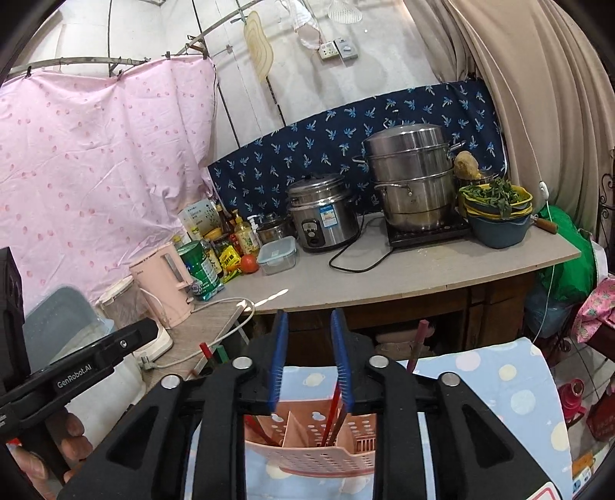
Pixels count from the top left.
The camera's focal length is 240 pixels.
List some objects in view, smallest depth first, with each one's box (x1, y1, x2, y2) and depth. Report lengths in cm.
red chopstick: [407, 320, 429, 373], 18.8 cm
red chopstick: [244, 415, 279, 447], 24.6 cm
green leafy vegetable: [460, 178, 523, 219], 44.7 cm
blue plastic basin: [468, 214, 532, 249], 50.3 cm
stainless steel steamer pot: [352, 124, 465, 183], 58.3 cm
stainless steel steamer pot: [374, 168, 455, 231], 63.1 cm
pink electric kettle: [129, 242, 194, 328], 64.9 cm
silver rice cooker: [287, 174, 358, 251], 80.8 cm
green can: [177, 241, 220, 300], 81.9 cm
clear plastic container: [257, 236, 297, 275], 82.7 cm
red tomato: [241, 254, 259, 274], 91.9 cm
yellow sauce bottle: [235, 221, 260, 257], 105.5 cm

